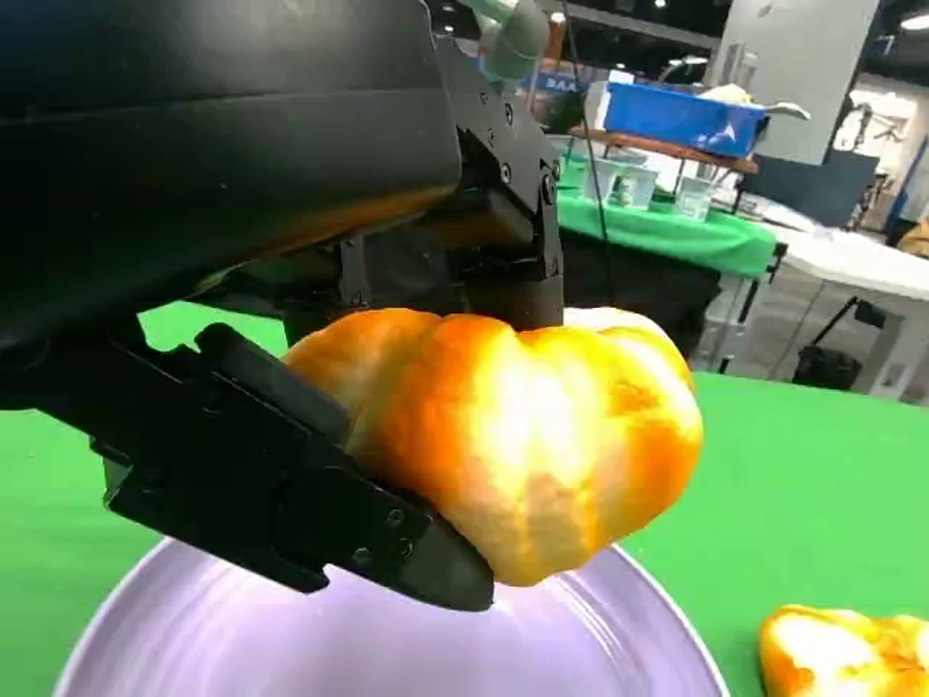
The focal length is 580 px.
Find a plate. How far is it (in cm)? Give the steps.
Pixel: (217, 645)
Opposite edges: (95, 617), (685, 617)
Span in pixels = 685 − 95 = 590 px
Real span ≈ 18.5 cm
Depth = focal length × real span ÷ span in pixels = 580 × 18.5 ÷ 590 = 18.2 cm
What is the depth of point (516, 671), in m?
0.20
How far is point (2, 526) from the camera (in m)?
0.22
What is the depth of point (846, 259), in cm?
98.0
